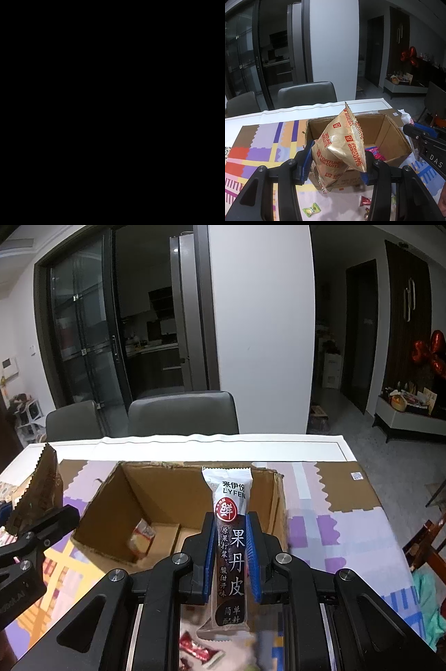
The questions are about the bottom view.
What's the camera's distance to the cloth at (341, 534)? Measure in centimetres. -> 31.7
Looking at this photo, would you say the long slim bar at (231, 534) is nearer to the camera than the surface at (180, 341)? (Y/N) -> Y
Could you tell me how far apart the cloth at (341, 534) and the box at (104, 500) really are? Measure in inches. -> 15.5
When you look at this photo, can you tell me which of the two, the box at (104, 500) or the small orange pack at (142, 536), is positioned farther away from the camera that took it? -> small orange pack
